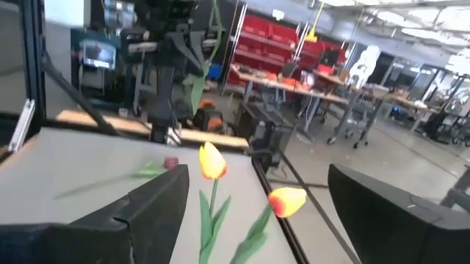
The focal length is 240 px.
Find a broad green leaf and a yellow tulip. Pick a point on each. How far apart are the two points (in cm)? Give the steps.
Broad green leaf: pixel (206, 226), depth ≈ 30.8 cm
Yellow tulip: pixel (211, 158), depth ≈ 30.7 cm
Gap across the image ≈ 8.8 cm
Depth gap = 30.8 - 30.7 = 0.1 cm
Distance = √(gap across the image² + depth gap²) = √(8.8² + 0.1²) = 8.8 cm
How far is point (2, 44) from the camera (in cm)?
317.2
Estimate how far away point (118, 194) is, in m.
0.597
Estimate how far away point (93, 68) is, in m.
2.514
